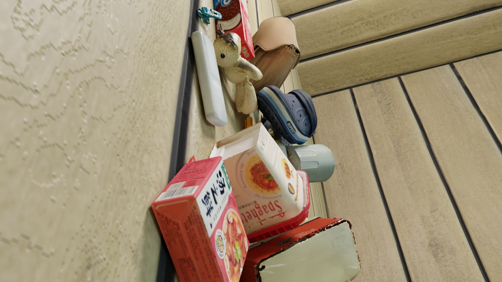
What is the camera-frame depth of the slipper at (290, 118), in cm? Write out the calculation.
Edges: (259, 109), (315, 109)
Physical span parallel to the image plane ≈ 11.7 cm
Apparent span = 315 − 259 = 56 px
Focal length ≈ 360 px
Depth = focal length × physical span ÷ apparent span = 360 × 11.7 ÷ 56 = 75.2 cm
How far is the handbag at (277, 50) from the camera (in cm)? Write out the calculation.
Edges: (279, 16), (279, 88)
Physical span parallel to the image plane ≈ 15.8 cm
Apparent span = 88 − 16 = 72 px
Depth = focal length × physical span ÷ apparent span = 360 × 15.8 ÷ 72 = 79.0 cm
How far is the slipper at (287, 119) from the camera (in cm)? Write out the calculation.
Edges: (258, 109), (315, 109)
Physical span parallel to the image plane ≈ 14.8 cm
Apparent span = 315 − 258 = 57 px
Depth = focal length × physical span ÷ apparent span = 360 × 14.8 ÷ 57 = 93.5 cm
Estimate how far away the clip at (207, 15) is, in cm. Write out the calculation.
Edges: (198, 15), (221, 15)
Physical span parallel to the image plane ≈ 3.9 cm
Apparent span = 221 − 198 = 23 px
Depth = focal length × physical span ÷ apparent span = 360 × 3.9 ÷ 23 = 61.0 cm
